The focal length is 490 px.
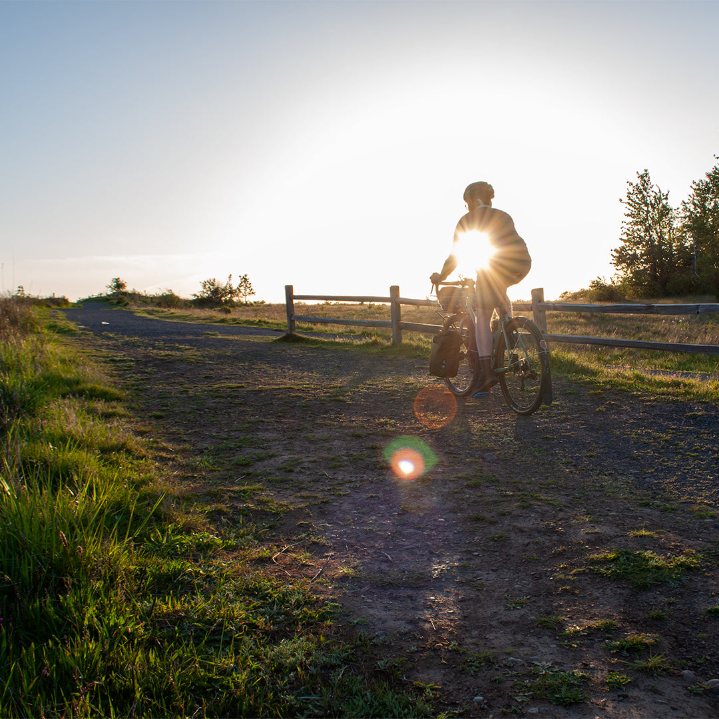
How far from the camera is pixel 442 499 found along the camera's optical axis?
3.44 m

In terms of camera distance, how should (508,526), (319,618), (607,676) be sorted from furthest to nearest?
(508,526), (319,618), (607,676)

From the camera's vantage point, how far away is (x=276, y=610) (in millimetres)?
2256

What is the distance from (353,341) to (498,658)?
11.0 meters

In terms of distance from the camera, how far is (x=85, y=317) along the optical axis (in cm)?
2228

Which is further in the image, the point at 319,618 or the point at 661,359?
the point at 661,359

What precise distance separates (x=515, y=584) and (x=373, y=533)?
2.92 ft

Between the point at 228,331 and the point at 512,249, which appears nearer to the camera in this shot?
the point at 512,249

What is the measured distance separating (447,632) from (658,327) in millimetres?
24496

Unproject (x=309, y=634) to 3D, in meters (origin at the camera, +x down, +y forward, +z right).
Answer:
(1.16, 2.06, -0.21)

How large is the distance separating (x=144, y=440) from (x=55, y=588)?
104 inches

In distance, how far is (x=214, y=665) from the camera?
1869mm

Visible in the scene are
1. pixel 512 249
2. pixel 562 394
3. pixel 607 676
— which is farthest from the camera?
pixel 562 394

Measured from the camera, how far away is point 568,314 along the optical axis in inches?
1216

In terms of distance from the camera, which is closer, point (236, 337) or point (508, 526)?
point (508, 526)

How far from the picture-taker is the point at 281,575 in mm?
2529

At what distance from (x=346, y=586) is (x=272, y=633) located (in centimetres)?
47

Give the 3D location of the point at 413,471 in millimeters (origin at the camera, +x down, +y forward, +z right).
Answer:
(922, 4035, 443)

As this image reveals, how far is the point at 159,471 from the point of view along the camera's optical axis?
3.86 m

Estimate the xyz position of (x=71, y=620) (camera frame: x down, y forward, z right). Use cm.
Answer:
(105, 197, -116)

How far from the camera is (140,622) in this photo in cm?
203

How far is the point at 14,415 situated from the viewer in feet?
14.8

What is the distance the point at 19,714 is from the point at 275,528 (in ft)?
5.23
